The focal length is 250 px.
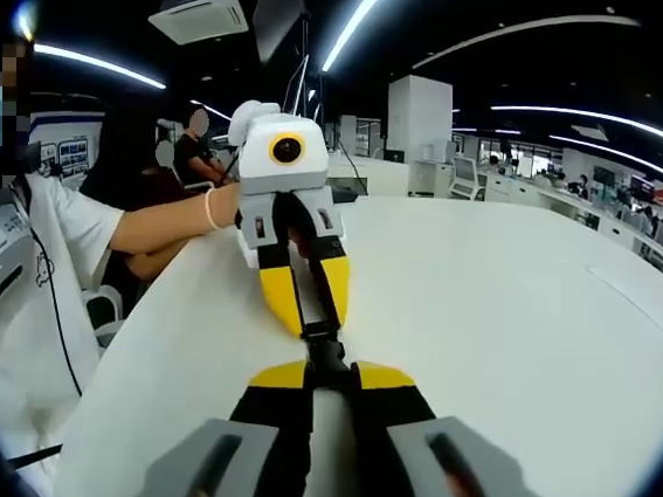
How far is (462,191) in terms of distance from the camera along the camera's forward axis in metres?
2.912

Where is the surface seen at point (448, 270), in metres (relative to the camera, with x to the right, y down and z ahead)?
(0.124, 0.023, 0.241)

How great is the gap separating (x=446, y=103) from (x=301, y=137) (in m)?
5.409

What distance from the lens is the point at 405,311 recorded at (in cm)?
17.9

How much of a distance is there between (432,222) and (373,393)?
36.8 centimetres

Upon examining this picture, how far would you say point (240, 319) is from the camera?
168 mm

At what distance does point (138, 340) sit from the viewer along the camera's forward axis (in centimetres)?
13.2

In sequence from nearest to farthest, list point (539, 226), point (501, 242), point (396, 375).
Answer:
point (396, 375)
point (501, 242)
point (539, 226)

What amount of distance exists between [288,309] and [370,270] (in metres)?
0.111

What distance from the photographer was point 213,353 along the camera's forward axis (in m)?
0.135

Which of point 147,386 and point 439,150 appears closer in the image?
point 147,386

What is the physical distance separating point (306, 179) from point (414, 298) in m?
0.129

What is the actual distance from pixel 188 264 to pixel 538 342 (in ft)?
1.141

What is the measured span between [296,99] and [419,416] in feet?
2.571

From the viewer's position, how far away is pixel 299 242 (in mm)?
216

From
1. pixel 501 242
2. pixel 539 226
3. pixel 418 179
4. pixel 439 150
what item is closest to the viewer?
pixel 501 242

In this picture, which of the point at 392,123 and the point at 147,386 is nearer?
the point at 147,386

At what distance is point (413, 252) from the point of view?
286 mm

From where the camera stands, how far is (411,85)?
12.734ft

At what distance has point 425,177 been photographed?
4.182 m

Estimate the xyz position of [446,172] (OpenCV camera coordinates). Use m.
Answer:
(1.771, -1.195, 3.420)

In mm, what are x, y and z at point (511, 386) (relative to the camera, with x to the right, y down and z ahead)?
(108, 82, 101)

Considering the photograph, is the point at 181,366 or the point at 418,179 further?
the point at 418,179
